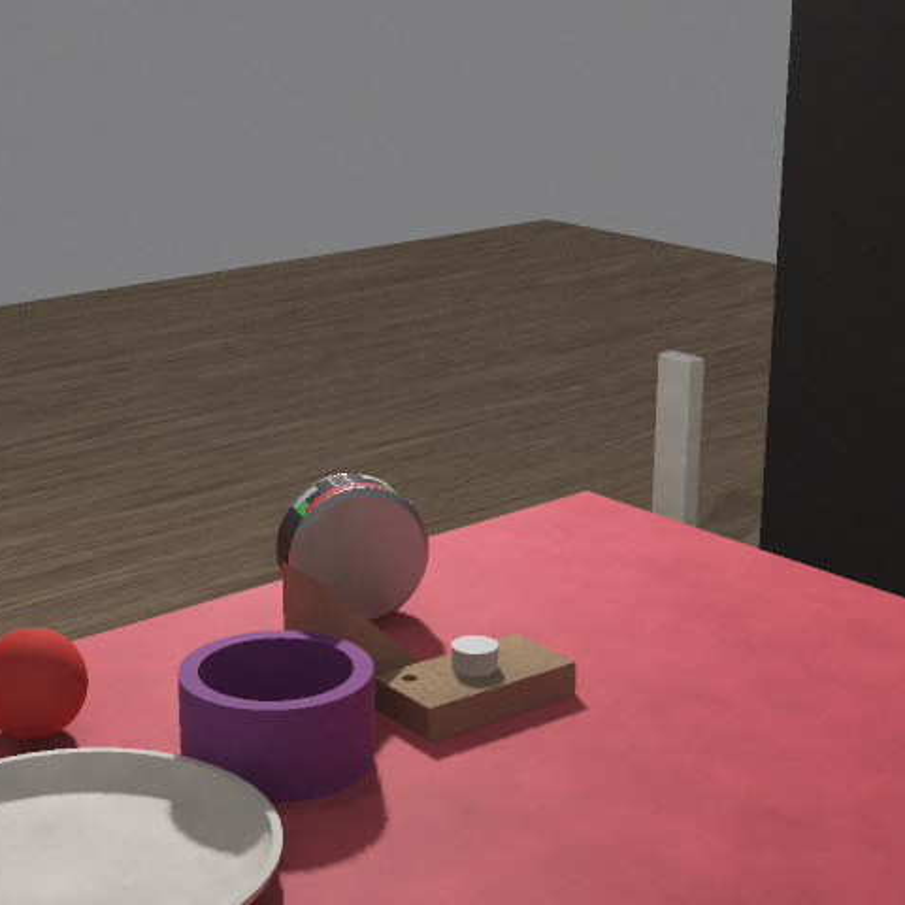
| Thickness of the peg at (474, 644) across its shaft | 2.5 cm |
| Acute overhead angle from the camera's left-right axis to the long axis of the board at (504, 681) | 38 deg |
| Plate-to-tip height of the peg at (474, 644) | 1.3 cm |
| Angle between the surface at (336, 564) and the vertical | 0 deg |
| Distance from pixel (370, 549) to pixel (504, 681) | 14.0 cm |
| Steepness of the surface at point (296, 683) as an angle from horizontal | 90 deg |
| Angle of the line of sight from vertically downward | 73 deg |
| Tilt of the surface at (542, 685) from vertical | 1 deg |
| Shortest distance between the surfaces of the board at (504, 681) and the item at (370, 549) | 8.1 cm |
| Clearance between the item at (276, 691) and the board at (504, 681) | 2.3 cm |
